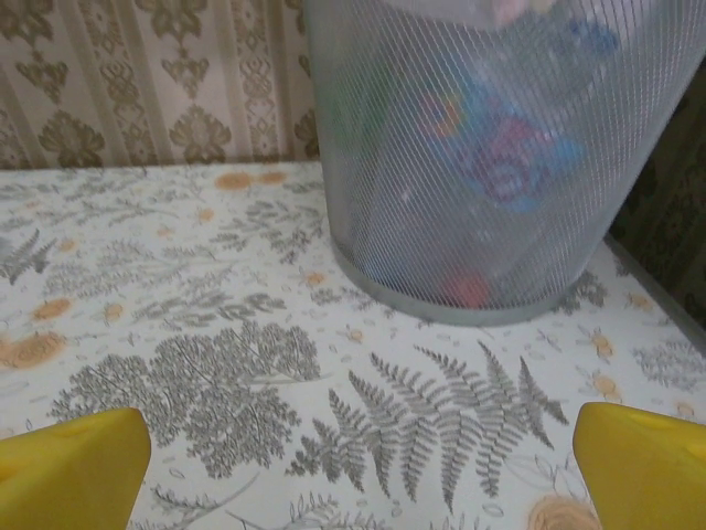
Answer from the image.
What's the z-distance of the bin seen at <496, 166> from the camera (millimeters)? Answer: 221
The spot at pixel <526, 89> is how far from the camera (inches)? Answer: 7.5
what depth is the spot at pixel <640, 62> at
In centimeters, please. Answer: 18.7
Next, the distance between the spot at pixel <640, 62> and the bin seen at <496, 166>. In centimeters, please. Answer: 7.3
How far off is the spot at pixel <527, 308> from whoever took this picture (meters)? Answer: 0.293
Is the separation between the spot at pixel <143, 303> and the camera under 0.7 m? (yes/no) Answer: Yes.
